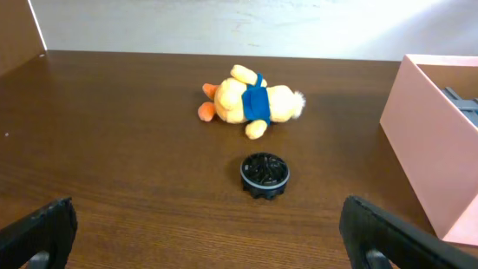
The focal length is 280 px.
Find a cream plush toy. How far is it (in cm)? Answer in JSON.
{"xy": [246, 101], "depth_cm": 37.9}
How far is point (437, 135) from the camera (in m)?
0.262
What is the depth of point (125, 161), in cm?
35.6
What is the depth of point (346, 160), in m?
0.339
